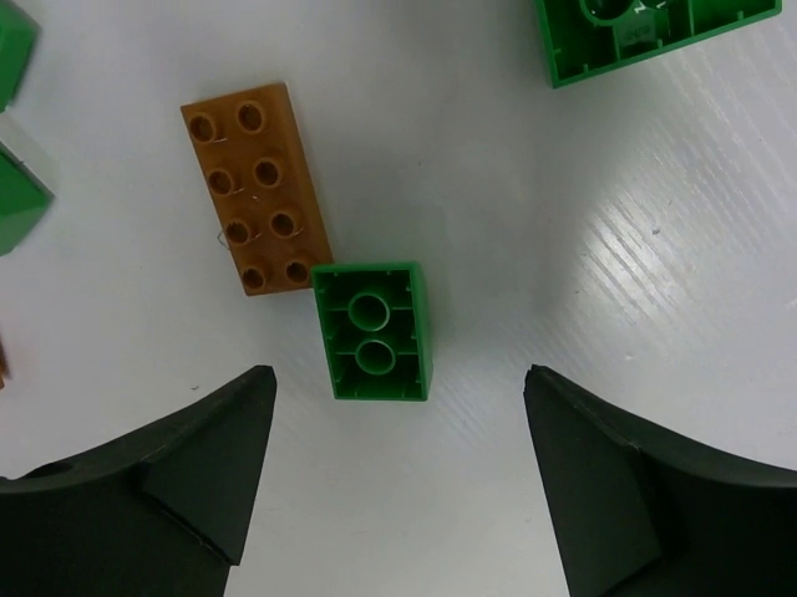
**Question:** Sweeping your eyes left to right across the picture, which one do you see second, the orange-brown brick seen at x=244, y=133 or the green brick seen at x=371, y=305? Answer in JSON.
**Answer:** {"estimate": "the green brick"}

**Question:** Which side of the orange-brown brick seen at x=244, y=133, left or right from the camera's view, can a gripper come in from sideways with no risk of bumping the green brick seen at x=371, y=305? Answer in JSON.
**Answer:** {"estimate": "left"}

